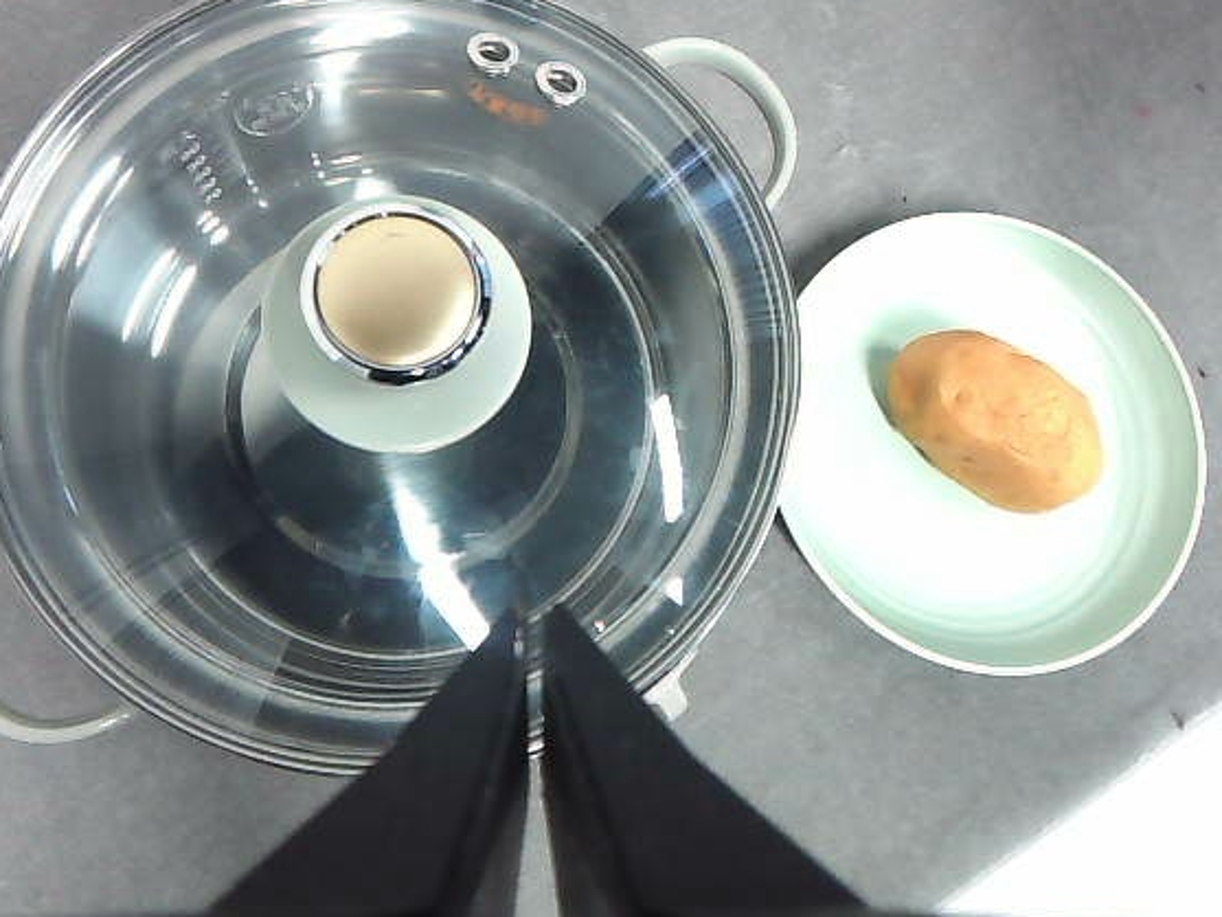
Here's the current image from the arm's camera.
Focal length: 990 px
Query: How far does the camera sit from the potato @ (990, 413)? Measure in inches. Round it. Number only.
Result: 16
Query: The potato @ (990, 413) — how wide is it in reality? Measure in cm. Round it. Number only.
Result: 6
